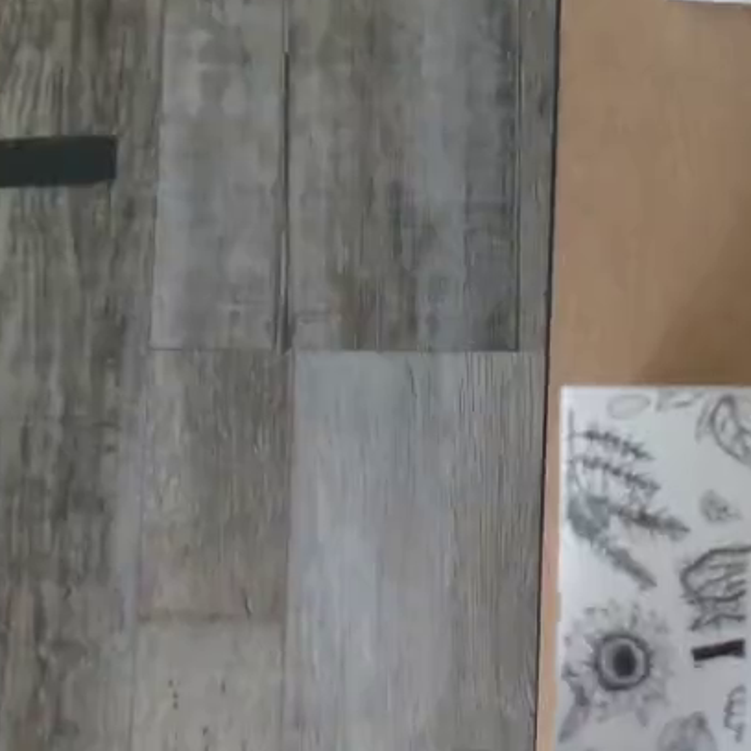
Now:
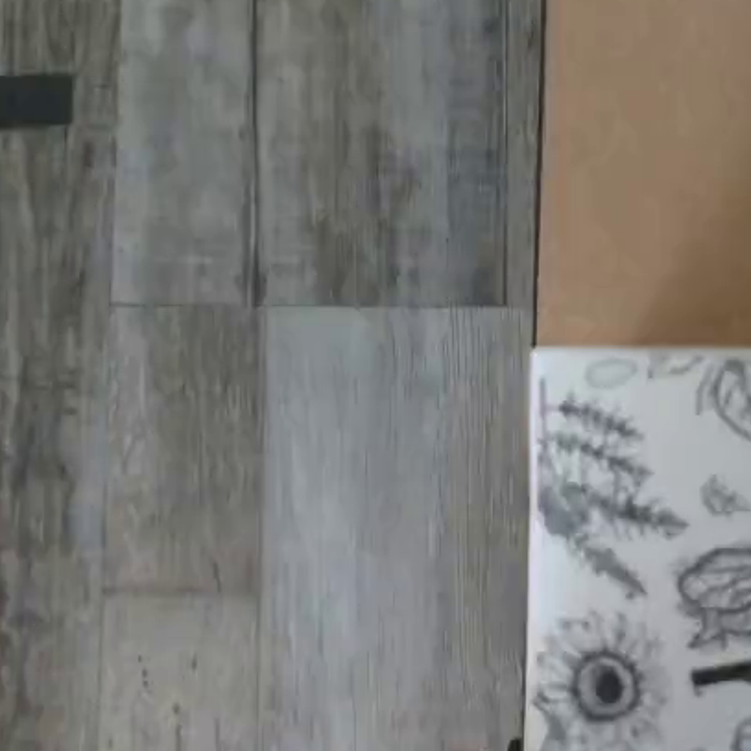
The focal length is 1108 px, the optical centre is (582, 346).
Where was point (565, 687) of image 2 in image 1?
[588, 663]
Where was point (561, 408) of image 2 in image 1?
[586, 435]
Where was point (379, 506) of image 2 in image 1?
[398, 537]
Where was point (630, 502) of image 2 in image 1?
[642, 511]
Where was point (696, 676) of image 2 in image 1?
[696, 652]
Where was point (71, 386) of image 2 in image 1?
[110, 425]
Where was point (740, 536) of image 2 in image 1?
[732, 538]
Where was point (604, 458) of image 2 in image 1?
[621, 475]
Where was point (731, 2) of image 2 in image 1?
[726, 76]
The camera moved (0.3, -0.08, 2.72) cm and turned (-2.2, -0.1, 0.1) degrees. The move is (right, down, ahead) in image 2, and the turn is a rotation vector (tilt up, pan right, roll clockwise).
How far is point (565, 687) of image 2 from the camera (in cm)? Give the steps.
Match in image 1: (588, 663)
Lens distortion: small
With the camera's turn undone = (588, 663) rotated by (2.2, 0.1, -0.1) degrees = (590, 617)
Parallax in y = 617 - 687 = -70 px
Pixels from centre = 617 - 346 = 271 px
Depth = (focal length * move down - pixels from centre * move ahead) / parallax = (1108 * (-0.08) - 271 * 2.72) / (-70) = (-88.64 - 737.12) / (-70) = -825.76 / (-70) = 11.8 cm
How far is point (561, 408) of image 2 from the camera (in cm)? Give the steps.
Match in image 1: (586, 435)
Lens distortion: small
With the camera's turn undone = (586, 435) rotated by (2.2, 0.1, -0.1) degrees = (588, 392)
Parallax in x = 588 - 561 = 27 px
Pixels from centre = 588 - 582 = 6 px
Depth = (focal length * move right - pixels from centre * move ahead) / parallax = (1108 * 0.3 - 6 * 2.72) / 27 = (332.4 - 16.32) / 27 = 316.08 / 27 = 11.7 cm
